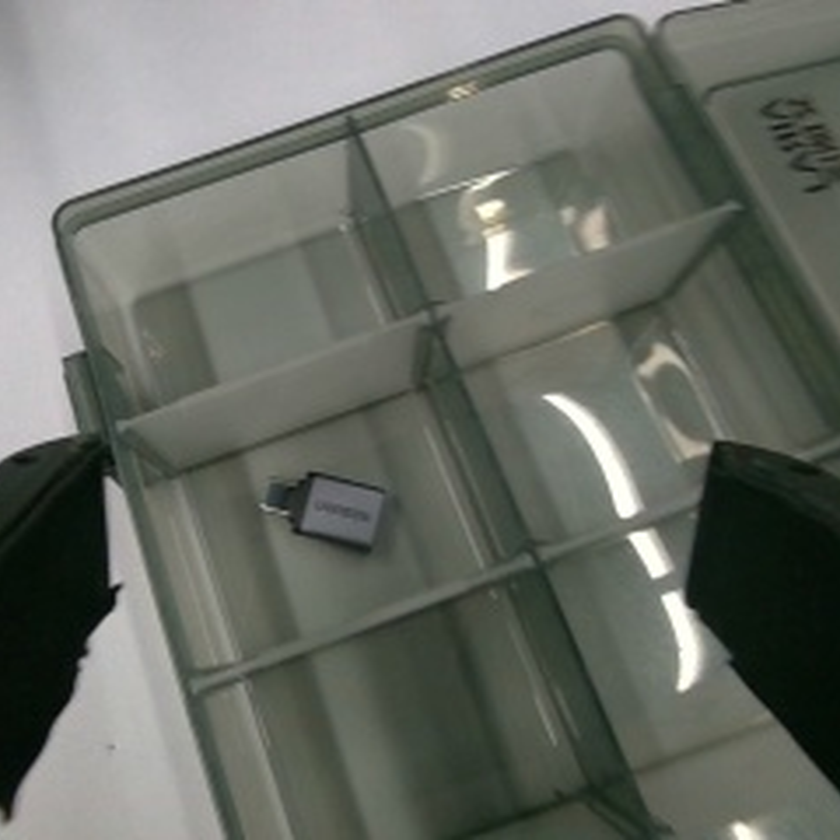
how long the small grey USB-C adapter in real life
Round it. 3 cm
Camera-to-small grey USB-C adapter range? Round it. 17 cm
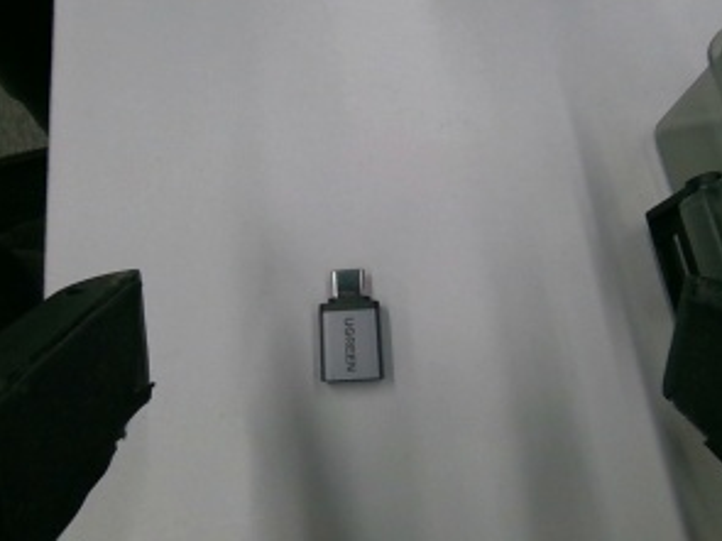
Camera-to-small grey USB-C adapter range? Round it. 13 cm
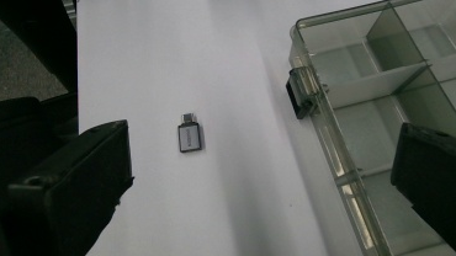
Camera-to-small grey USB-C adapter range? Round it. 18 cm
